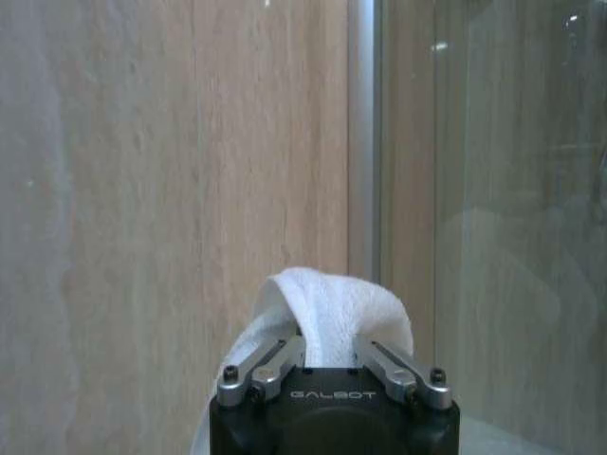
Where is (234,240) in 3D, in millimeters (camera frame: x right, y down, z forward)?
(-67, 6, 287)

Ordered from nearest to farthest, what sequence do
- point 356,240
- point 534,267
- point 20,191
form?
point 20,191 → point 534,267 → point 356,240

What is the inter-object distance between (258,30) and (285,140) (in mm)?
84

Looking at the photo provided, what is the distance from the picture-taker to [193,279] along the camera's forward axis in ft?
0.844

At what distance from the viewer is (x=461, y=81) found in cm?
36.1

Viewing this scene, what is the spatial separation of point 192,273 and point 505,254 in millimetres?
325

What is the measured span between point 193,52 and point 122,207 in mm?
108

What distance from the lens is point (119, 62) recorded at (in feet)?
0.684

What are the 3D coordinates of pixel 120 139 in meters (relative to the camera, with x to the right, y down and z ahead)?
(-0.128, -0.047, 0.212)

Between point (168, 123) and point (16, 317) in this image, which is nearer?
point (16, 317)

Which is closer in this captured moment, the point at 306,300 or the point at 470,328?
the point at 306,300

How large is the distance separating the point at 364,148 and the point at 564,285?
9.57 inches

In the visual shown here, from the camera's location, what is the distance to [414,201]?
1.291 ft

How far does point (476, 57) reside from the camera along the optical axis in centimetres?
35.1

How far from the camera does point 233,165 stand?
0.928 ft

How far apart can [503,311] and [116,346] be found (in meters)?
0.374

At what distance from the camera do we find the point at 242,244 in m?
0.294

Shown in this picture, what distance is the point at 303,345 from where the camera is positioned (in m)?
0.156

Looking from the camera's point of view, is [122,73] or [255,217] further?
[255,217]

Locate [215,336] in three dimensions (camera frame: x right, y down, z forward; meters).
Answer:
(-0.082, 0.070, 0.277)

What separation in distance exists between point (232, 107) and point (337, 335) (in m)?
0.189

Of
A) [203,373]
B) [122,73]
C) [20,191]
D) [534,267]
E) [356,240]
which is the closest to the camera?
[20,191]

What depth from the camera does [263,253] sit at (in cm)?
31.5
